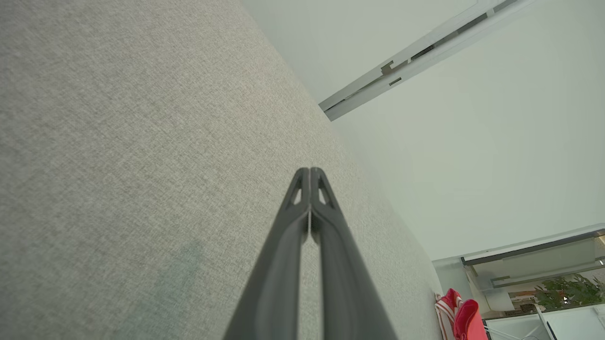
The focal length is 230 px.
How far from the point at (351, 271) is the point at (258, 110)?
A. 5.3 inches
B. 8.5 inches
B
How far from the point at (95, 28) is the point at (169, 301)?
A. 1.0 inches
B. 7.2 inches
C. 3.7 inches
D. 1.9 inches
B
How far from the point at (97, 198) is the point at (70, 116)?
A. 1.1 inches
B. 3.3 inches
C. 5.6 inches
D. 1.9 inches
D
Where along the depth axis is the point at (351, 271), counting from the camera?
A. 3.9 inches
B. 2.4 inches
B
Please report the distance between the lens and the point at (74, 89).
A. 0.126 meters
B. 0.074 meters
A
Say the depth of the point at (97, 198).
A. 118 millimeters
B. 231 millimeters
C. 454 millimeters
A
